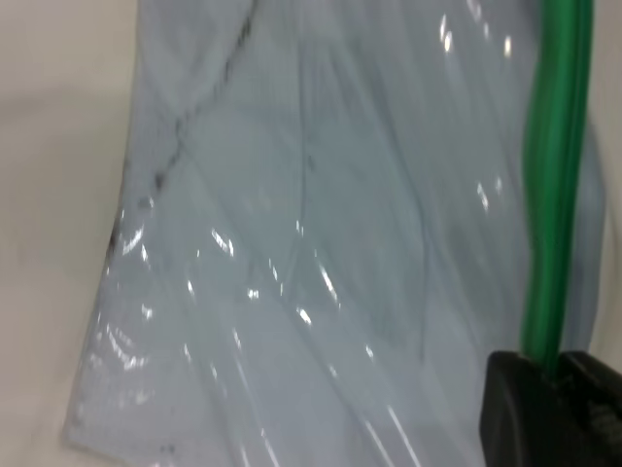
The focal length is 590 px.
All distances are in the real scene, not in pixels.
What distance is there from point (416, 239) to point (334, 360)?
64 millimetres

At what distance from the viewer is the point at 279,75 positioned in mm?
274

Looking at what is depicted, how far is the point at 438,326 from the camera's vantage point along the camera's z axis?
0.839 ft

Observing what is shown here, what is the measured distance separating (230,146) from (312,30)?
6.5 centimetres

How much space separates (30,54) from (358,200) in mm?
181

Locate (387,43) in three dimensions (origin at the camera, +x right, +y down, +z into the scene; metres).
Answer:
(0.036, -0.087, 0.266)

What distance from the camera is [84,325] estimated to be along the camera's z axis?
11.18 inches

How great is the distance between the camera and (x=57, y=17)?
0.30 metres

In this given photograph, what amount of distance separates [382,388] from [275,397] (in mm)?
48

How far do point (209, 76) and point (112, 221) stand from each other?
83 mm

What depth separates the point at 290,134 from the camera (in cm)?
27.1

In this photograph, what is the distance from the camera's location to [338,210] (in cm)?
26.5

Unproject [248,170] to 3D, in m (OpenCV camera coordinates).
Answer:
(-0.027, -0.031, 0.274)

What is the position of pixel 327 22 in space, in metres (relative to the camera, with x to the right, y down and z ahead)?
(0.010, -0.098, 0.271)

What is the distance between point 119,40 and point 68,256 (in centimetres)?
10.8

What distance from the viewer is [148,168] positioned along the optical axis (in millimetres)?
283

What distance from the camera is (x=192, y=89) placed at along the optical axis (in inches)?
11.05

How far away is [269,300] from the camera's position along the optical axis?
26.9 cm
